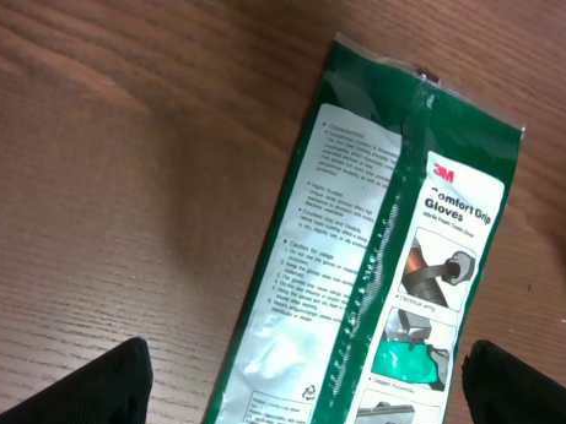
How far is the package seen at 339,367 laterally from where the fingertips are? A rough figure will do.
right 2 centimeters
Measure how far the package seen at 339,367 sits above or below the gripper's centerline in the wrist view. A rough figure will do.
down 9 centimeters
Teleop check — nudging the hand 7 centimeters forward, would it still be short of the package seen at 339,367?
yes
